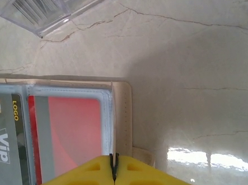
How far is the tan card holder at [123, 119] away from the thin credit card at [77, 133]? Approx. 32 mm.
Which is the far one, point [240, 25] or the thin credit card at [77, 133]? The thin credit card at [77, 133].
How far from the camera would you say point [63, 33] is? Approx. 145 mm.
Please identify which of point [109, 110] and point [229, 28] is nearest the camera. Point [229, 28].
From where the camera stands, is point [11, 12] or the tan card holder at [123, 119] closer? Point [11, 12].
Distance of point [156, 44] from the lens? Approx. 124 mm.
